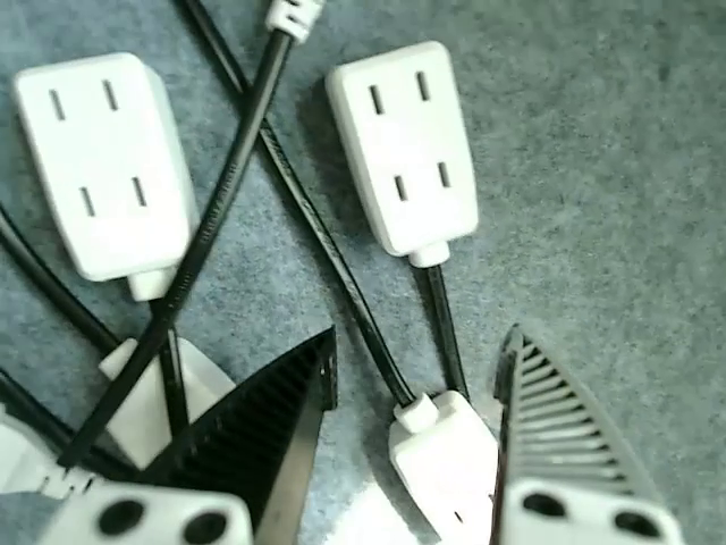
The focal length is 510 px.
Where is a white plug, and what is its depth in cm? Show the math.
Position in the image: (397, 110)
Edges: (383, 54), (438, 264)
Size in pixels = sqrt((438 - 383)^2 + (264 - 54)^2) = 217 px
Real size ≈ 5.8 cm
Depth = focal length * real size / size in pixels = 510 * 5.8 / 217 = 13.6 cm
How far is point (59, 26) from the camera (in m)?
0.131
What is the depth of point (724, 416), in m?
0.191
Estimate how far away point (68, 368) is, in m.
0.152
